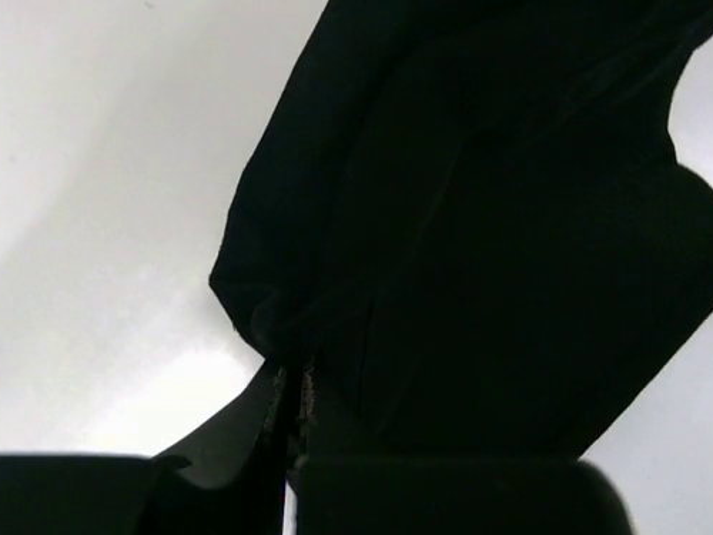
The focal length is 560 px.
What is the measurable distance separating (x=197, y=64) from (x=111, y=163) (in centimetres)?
8.0

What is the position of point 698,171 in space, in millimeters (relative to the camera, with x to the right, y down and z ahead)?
(222, -62, 379)

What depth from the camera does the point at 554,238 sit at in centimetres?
35.3

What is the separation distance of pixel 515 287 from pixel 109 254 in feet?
0.819

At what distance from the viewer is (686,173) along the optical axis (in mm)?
372

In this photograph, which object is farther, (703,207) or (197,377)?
(703,207)

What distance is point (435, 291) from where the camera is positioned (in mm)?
339

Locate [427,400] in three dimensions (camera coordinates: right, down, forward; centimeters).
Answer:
(4.2, 8.0, 33.9)

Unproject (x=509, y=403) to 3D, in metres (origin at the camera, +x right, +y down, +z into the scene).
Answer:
(0.094, 0.084, 0.349)

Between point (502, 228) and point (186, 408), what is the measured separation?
223 millimetres

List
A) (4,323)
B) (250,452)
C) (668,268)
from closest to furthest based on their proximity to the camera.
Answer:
(250,452) → (4,323) → (668,268)

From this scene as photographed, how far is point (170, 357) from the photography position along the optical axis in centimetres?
33.7

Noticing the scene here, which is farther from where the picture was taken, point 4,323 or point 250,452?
point 4,323

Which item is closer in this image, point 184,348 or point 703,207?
point 184,348

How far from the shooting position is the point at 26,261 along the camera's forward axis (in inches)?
12.90

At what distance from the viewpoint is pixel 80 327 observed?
13.02 inches

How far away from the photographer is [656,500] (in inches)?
14.69

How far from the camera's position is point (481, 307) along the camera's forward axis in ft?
1.135

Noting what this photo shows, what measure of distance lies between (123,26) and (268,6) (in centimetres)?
9.0

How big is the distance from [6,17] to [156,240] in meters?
0.161

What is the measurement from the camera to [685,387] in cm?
37.6

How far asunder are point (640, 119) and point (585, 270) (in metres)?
0.097

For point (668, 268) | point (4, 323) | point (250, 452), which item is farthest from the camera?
point (668, 268)
